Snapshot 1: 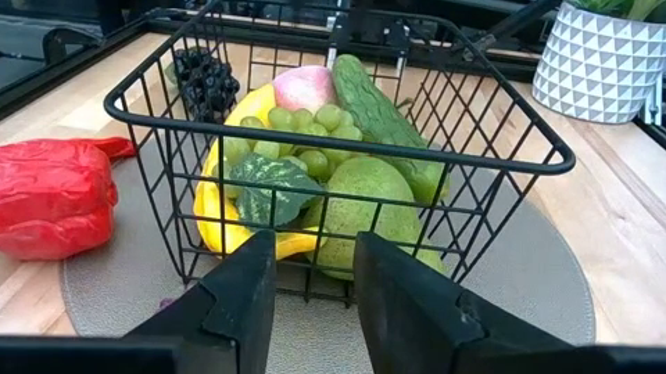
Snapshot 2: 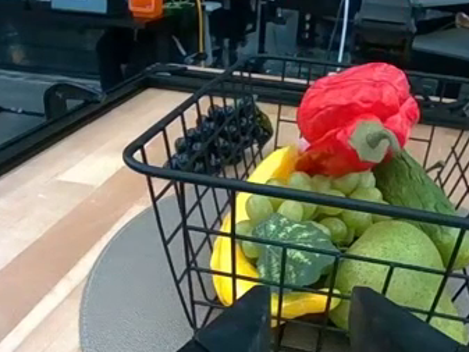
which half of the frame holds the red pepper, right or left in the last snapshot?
right
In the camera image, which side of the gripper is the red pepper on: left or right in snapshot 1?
left
